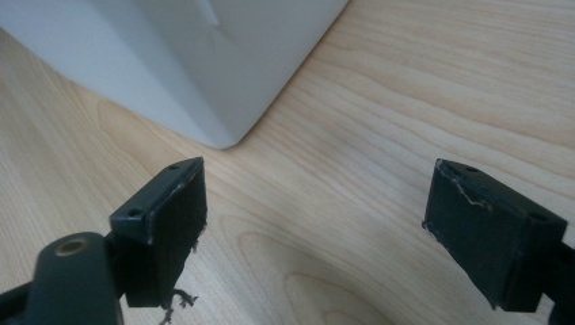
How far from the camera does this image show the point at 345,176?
0.14 m

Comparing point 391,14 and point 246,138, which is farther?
point 391,14

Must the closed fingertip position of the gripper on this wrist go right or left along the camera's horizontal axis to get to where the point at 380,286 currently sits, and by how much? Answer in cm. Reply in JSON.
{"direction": "right", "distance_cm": 2.8}

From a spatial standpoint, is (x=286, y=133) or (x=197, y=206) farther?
(x=286, y=133)

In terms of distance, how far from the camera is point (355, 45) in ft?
0.62

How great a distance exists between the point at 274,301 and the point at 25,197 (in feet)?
0.61

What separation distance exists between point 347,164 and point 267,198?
4.3 cm

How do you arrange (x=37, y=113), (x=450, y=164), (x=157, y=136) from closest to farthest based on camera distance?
1. (x=450, y=164)
2. (x=157, y=136)
3. (x=37, y=113)

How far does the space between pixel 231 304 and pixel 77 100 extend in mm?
214

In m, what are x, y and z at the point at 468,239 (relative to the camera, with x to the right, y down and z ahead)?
(0.049, 0.021, 0.078)

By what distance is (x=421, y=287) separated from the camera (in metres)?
0.11

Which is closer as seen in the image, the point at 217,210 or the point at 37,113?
the point at 217,210

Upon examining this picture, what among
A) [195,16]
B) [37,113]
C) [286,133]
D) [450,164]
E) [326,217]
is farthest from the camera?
[37,113]

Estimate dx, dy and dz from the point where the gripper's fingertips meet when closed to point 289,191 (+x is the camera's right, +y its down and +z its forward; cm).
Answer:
(-0.8, 0.8, 3.4)

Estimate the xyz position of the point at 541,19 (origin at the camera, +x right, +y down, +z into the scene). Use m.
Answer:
(0.140, -0.078, 0.161)

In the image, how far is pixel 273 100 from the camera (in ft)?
0.59

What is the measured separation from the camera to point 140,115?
20.6 cm

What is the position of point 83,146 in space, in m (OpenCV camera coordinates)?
(-0.143, -0.011, 0.205)

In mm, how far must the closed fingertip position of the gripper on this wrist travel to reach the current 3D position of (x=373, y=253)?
43

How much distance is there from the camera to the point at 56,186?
7.57 inches

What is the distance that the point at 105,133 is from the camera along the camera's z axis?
0.21 metres

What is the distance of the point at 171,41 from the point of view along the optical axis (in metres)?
0.11

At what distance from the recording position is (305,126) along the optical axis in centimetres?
16.5

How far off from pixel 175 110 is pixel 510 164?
15.4 centimetres

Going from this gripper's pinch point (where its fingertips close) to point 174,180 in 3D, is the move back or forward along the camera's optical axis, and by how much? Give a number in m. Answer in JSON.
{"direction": "back", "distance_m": 0.033}

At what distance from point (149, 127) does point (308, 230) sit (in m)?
0.13

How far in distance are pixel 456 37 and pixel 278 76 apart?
0.347 feet
